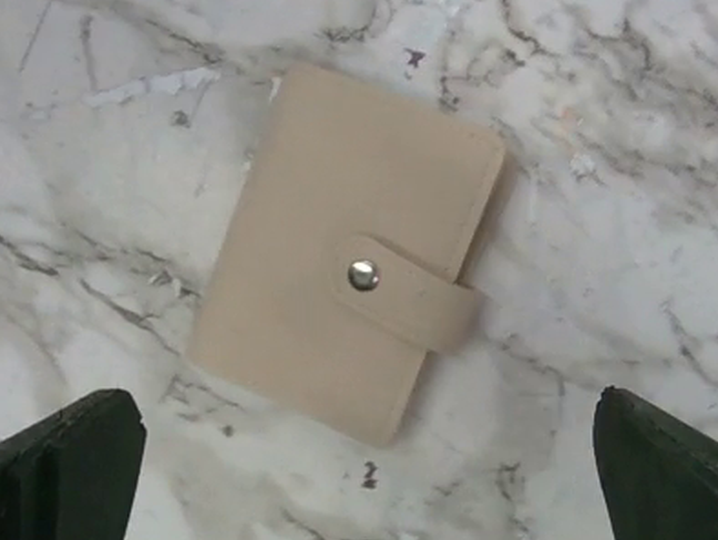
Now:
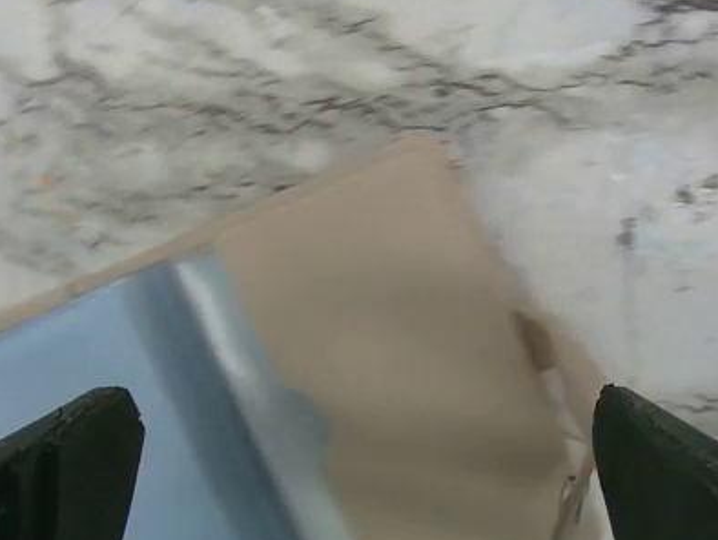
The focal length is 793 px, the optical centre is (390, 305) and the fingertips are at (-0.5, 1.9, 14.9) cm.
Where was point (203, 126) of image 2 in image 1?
[714, 120]
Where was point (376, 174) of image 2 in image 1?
out of view
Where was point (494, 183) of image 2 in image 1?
out of view
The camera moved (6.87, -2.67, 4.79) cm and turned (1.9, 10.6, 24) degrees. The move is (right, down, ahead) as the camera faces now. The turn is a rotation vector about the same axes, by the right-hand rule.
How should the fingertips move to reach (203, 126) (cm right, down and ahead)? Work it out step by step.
Same point in image 1: (714, 120)
Lens distortion: small
Corrected for the turn = (714, 120) rotated by (-1.9, -10.6, -24) degrees = (465, 75)
Parallax in x = 465 - 203 = 262 px
Pixels from centre = 465 - 390 = 75 px
Depth = (focal length · move right - pixels from centre · move ahead) / parallax = (793 · 6.87 - 75 · 4.79) / 262 = (5447.91 - 359.25) / 262 = 5088.66 / 262 = 19.4 cm
Right of the camera = (x - centre x) · depth / focal length = (203 - 390) · 19.4 / 793 = -4.6 cm
Down from the camera = (y - centre y) · depth / focal length = (126 - 305) · 19.4 / 793 = -4.4 cm
From the fingertips = (right, down, depth) - fingertips = (-4.6, -4.4, 19.4) - (-0.5, 1.9, 14.9) = (-4.1, -6.3, 4.5) cm
Between the fingers? no
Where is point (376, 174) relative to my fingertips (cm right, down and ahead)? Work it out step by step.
Same point in image 1: out of view, so can't triangulate
Depth ≈ 18.6 cm
Right of the camera = (x - centre x) · depth / focal length = (376 - 390) · 18.6 / 793 = -0.3 cm
Down from the camera = (y - centre y) · depth / focal length = (174 - 305) · 18.6 / 793 = -3.1 cm
From the fingertips = (right, down, depth) - fingertips = (-0.3, -3.1, 18.6) - (-0.5, 1.9, 14.9) = (0.2, -5.0, 3.7) cm
Between the fingers? no
